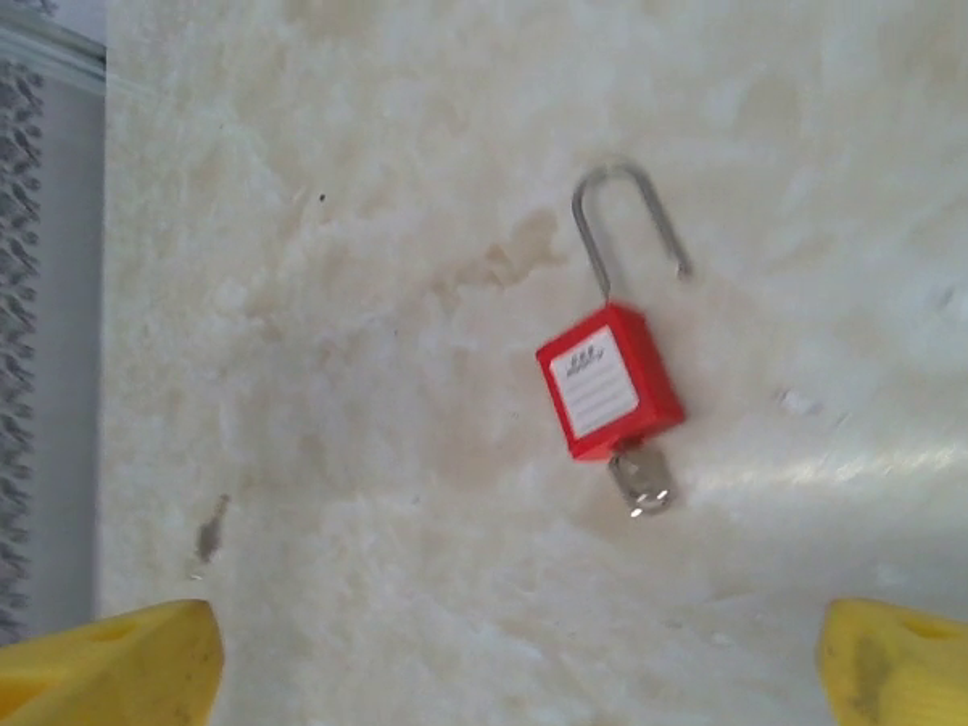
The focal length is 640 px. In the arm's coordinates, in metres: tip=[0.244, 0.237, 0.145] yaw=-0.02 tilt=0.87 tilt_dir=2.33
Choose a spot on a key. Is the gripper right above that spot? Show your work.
Key: at (645, 477)
Going straight down, the gripper lands at: (789, 548)
Gap right in the image ~ -0.048 m
Gap up in the image ~ 0.021 m
Image right, in the arm's axes = (cos(yaw), sin(yaw)) = (cos(-0.02), sin(-0.02)) = (1.000, -0.020)
Image up, in the arm's axes = (-sin(yaw), cos(yaw)) = (0.020, 1.000)
Move = gap right * image right + gap up * image up = -0.048 * (1.000, -0.020) + 0.021 * (0.020, 1.000) = (-0.048, 0.022) m
New position = tip + move = (0.244, 0.237) + (-0.048, 0.022) = (0.196, 0.259) m
Length of the move = sqrt((-0.048)**2 + 0.022**2) = 0.053 m
Lined up (within 0.02 m)? 0.053 >= 0.02, so no
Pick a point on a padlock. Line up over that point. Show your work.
Padlock: at (611, 385)
Going straight down, the gripper lands at: (789, 548)
Gap right in the image ~ -0.049 m
Gap up in the image ~ 0.052 m
Image right, in the arm's axes = (cos(yaw), sin(yaw)) = (cos(-0.02), sin(-0.02)) = (1.000, -0.020)
Image up, in the arm's axes = (-sin(yaw), cos(yaw)) = (0.020, 1.000)
Move = gap right * image right + gap up * image up = -0.049 * (1.000, -0.020) + 0.052 * (0.020, 1.000) = (-0.048, 0.053) m
New position = tip + move = (0.244, 0.237) + (-0.048, 0.053) = (0.196, 0.290) m
Length of the move = sqrt((-0.048)**2 + 0.053**2) = 0.072 m
Lined up before the move (within 0.02 m)? 0.072 >= 0.02, so no
